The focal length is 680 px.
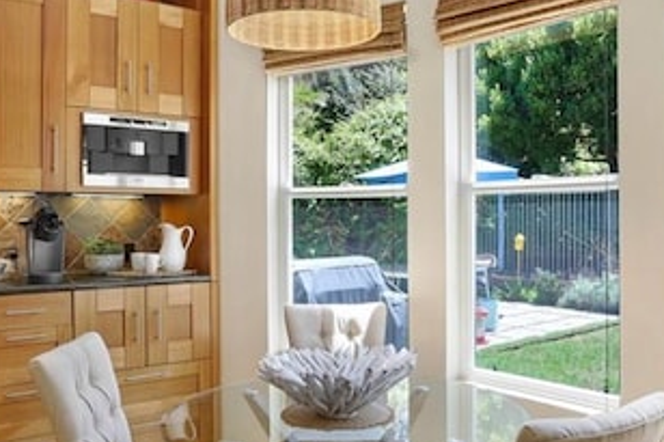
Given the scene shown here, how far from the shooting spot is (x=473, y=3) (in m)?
2.77

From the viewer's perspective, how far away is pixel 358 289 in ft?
11.2

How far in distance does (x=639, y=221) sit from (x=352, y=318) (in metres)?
1.26

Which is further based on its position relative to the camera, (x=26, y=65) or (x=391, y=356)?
(x=26, y=65)

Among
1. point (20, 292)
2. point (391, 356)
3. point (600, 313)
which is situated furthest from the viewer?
point (20, 292)

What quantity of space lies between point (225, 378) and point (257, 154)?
1.26 m

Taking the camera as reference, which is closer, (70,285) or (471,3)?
(471,3)

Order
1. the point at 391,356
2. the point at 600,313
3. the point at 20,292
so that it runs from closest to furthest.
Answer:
the point at 391,356 < the point at 600,313 < the point at 20,292

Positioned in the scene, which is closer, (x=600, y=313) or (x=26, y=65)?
(x=600, y=313)

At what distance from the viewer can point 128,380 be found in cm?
350

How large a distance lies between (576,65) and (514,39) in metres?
0.32

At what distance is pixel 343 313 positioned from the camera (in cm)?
300

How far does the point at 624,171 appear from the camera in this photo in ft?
7.73

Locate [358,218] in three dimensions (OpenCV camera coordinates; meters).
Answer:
(0.14, -0.01, 3.43)

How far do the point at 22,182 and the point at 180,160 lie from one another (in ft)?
2.72

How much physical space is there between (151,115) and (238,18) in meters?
1.94

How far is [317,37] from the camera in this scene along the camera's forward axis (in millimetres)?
2200

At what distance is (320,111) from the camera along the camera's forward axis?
3559 millimetres

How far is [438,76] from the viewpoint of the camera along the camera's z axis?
2.96 meters

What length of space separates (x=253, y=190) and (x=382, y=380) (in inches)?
72.4

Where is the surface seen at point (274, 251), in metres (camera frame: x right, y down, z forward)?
(-0.30, 0.16, 3.64)

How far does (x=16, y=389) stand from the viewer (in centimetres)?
318

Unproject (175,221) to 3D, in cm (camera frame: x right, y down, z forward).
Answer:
(-93, 0, 408)
